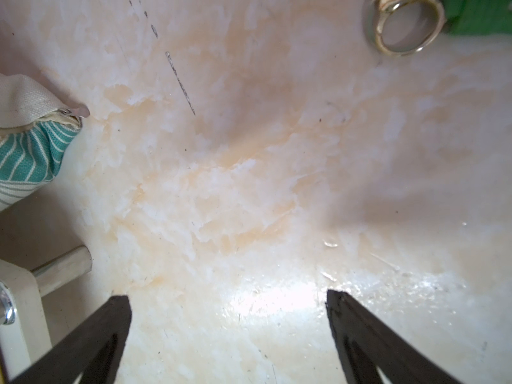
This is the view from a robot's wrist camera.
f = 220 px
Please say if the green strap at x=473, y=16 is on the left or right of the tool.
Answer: Right
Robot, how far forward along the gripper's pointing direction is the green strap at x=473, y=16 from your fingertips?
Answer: 0.040 m
